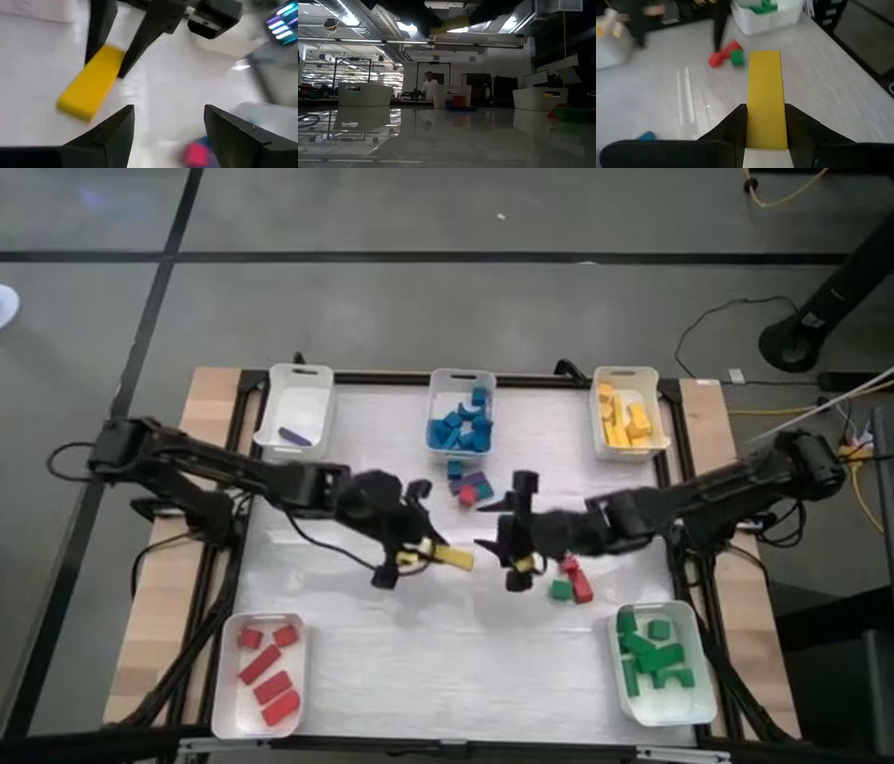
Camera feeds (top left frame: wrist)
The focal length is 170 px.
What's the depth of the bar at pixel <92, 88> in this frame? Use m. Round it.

0.12 m.

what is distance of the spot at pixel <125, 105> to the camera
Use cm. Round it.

33 cm.

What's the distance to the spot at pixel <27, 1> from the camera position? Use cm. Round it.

34 cm.

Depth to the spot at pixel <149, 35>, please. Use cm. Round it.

14 cm.

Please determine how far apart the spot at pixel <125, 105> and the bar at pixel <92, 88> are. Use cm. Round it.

21 cm.

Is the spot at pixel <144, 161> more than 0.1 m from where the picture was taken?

Yes.

